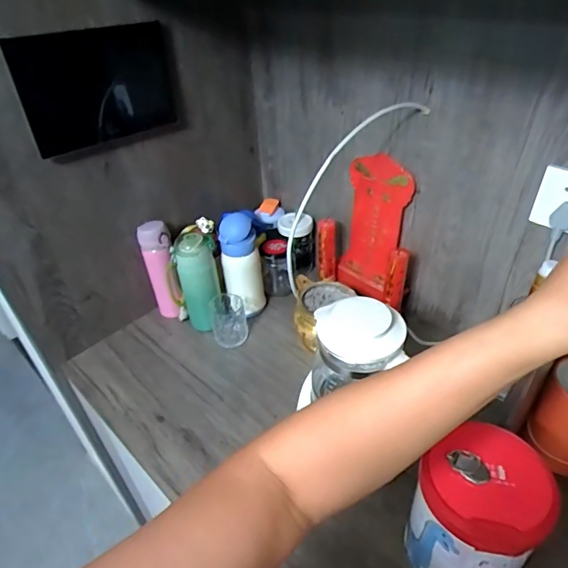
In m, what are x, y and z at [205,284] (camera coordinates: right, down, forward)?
(-0.155, 0.001, 0.859)

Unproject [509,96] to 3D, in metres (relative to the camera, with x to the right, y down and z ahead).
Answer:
(0.310, -0.257, 0.602)

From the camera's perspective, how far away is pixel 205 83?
873 millimetres

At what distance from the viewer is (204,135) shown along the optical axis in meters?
0.925

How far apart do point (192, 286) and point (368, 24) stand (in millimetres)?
551

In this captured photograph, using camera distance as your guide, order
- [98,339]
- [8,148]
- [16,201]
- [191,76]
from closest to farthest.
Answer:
[8,148] → [16,201] → [191,76] → [98,339]

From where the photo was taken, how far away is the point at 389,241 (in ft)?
2.862

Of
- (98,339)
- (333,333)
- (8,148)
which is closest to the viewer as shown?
(333,333)

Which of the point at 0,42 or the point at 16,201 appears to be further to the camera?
the point at 16,201

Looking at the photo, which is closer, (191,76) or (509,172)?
(509,172)

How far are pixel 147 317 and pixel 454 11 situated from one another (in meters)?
0.797

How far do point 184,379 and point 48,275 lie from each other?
0.991 feet

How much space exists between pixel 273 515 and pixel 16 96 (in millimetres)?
681

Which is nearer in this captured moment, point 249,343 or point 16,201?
point 16,201

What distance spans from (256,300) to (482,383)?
27.44 inches

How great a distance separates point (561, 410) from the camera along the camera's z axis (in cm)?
59.1

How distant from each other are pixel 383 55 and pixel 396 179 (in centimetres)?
20.3

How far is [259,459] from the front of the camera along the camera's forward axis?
301mm

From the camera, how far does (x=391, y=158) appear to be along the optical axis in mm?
782

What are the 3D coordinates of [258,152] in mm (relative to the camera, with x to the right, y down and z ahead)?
(-60, -309, 1033)

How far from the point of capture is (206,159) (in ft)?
3.133

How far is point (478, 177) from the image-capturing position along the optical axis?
27.10 inches
